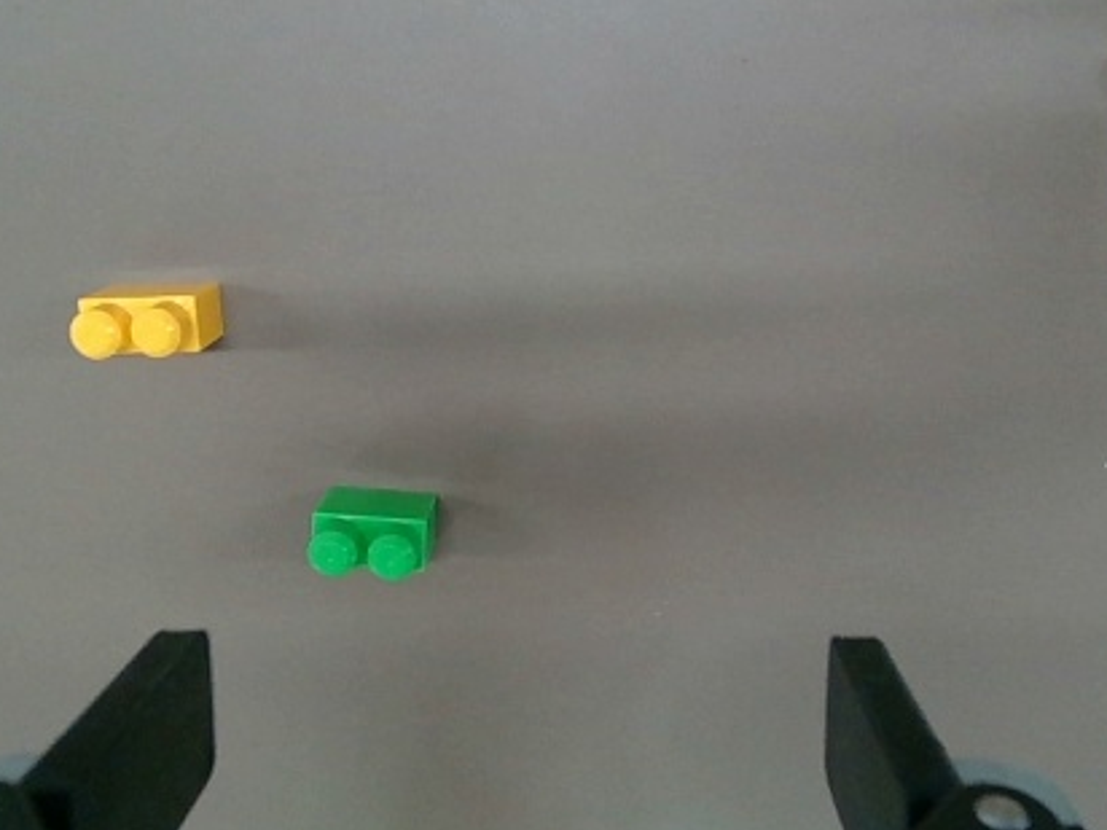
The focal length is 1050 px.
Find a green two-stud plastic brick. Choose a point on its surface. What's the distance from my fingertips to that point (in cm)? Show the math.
Where the fingertips would meet: at (526, 657), depth ≈ 16.4 cm
Green two-stud plastic brick: at (382, 533), depth ≈ 56.6 cm
Forward = object depth − fingertip depth = 56.6 − 16.4 = 40.2 cm
Right of the fingertips ≈ -10.3 cm
Down from the fingertips ≈ 8.4 cm
Total distance = √(forward² + right² + down²) = √(40.2² + (-10.3)² + 8.4²) = 42.3 cm
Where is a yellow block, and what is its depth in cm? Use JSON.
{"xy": [157, 320], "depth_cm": 53.5}
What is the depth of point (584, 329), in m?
0.59
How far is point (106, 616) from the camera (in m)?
0.62
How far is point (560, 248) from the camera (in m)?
0.58
